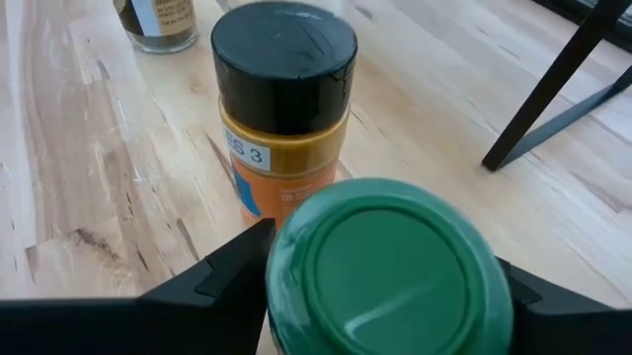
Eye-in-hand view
Q1. For this image, determine the depth of the green-lidded jar @ (387, 266). I need it in centimeters. A rough figure will do.
A1. 6 cm

Q2. between the black-lidded jar @ (287, 109) and the point at (552, 94) which is further from camera
A2. the point at (552, 94)

Q3. How far off is the point at (153, 81) from whoever took this picture in centimeters? A rough figure will do.
A3. 25 cm

